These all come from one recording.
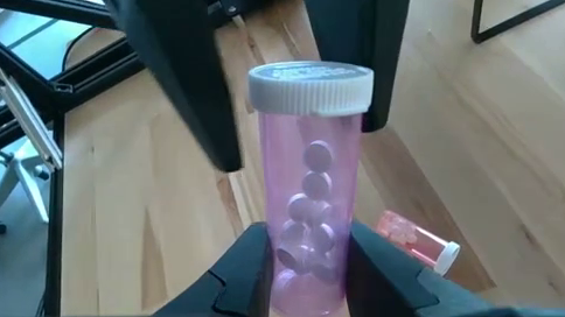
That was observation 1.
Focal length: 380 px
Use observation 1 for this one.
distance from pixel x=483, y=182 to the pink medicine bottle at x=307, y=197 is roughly 0.29 metres
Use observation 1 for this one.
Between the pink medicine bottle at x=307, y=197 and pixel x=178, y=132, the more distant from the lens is pixel x=178, y=132.
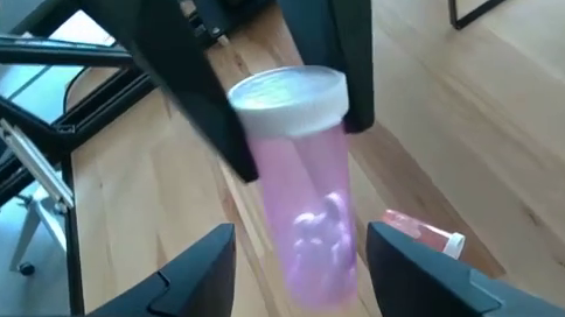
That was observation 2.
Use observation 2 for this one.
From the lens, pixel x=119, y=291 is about 0.42 metres away.
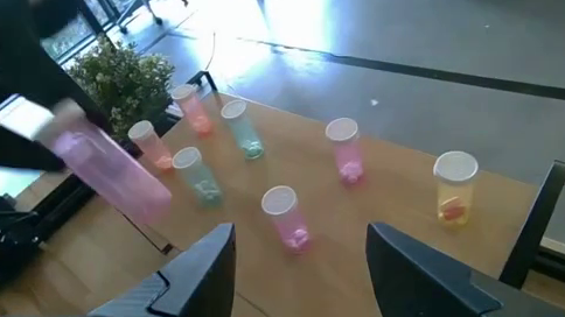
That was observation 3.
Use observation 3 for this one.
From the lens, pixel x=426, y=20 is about 2.24 metres away.
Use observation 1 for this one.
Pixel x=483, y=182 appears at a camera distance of 0.32 metres.
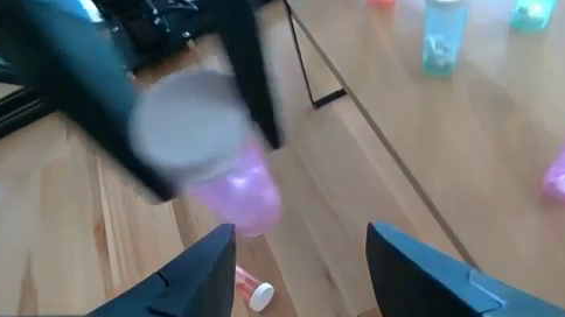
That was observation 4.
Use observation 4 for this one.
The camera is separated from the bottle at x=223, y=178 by 0.10 metres.
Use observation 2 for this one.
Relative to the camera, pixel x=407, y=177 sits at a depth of 0.34 metres.
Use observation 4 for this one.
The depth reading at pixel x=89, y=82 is 0.09 metres.
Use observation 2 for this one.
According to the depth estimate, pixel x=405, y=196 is 0.33 metres from the camera.
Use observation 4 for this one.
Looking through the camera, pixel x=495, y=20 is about 0.27 metres away.
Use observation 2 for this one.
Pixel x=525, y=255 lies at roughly 0.28 metres from the camera.
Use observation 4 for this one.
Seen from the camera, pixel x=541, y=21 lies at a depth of 0.26 metres.
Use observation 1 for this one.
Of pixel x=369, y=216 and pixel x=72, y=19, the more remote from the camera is pixel x=72, y=19.
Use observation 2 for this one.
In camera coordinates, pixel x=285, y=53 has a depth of 0.48 metres.
